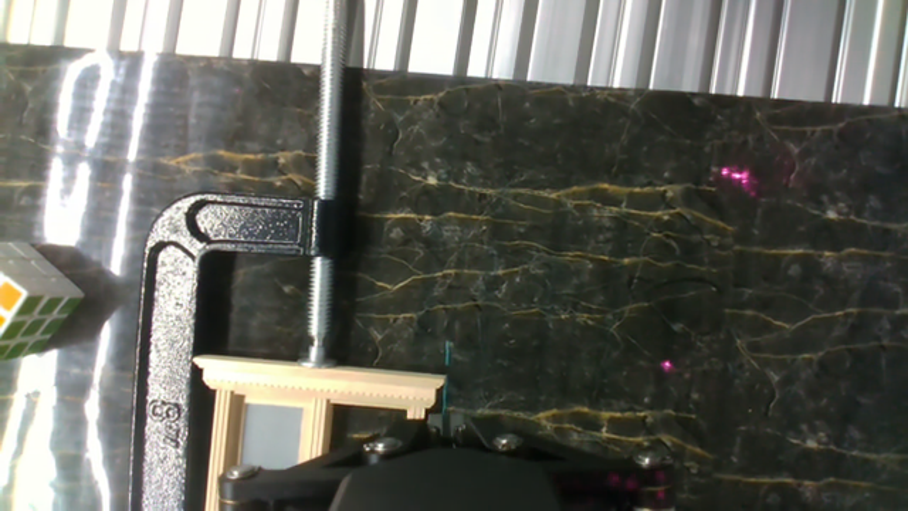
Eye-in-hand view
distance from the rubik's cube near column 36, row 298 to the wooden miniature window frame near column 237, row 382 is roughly 13.0 centimetres
